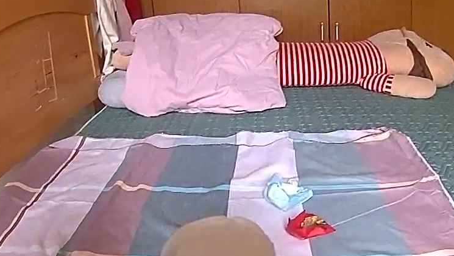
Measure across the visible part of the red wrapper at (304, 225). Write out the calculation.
True span ≈ 7.0 cm
Opposite edges: (288, 220), (329, 234)
Span in pixels = sqrt((329 - 288)^2 + (234 - 220)^2) = 43 px
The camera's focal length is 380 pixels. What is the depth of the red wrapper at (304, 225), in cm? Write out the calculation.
Depth = focal length * true span / span in pixels = 380 * 7.0 / 43 = 61.9 cm
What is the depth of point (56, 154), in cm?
90.6
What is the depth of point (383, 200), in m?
0.635
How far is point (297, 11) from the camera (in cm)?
146.8
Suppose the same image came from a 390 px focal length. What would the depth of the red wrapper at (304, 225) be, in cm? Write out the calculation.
Depth = focal length * true span / span in pixels = 390 * 7.0 / 43 = 63.5 cm
